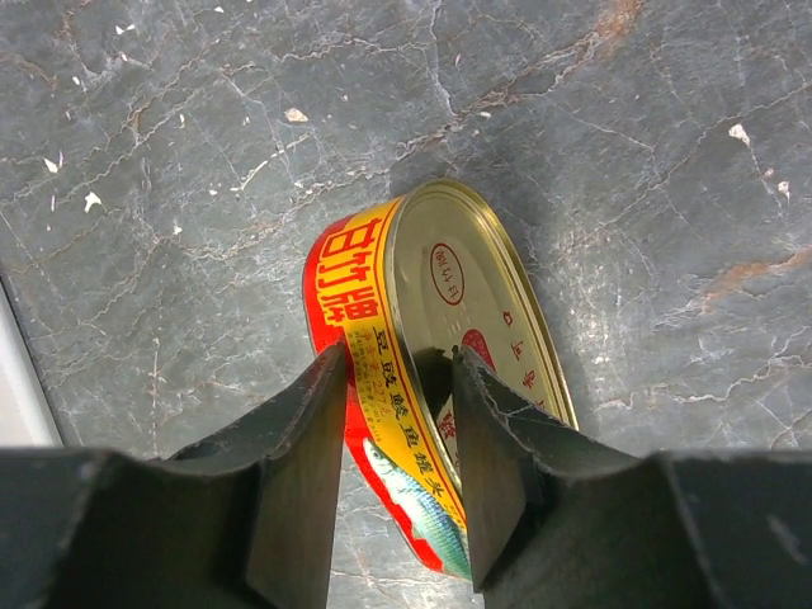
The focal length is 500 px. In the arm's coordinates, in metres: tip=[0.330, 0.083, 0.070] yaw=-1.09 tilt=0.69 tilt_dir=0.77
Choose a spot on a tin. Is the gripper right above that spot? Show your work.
Tin: at (419, 275)
Going straight down, the gripper lands at: (399, 361)
Error right in the picture ≈ 0.004 m
Error up in the picture ≈ 0.025 m
Picture right, in the arm's axes = (cos(yaw), sin(yaw)) = (cos(-1.09), sin(-1.09)) = (0.462, -0.887)
Picture up, in the arm's axes = (-sin(yaw), cos(yaw)) = (0.887, 0.462)
Move = error right · picture right + error up · picture up = 0.004 · (0.462, -0.887) + 0.025 · (0.887, 0.462) = (0.024, 0.008) m
Target = tip + move = (0.330, 0.083) + (0.024, 0.008) = (0.354, 0.091) m
Length of the move = √(0.024² + 0.008²) = 0.025 m
Lined up (within 0.02 m)? 0.025 ≥ 0.02, so no
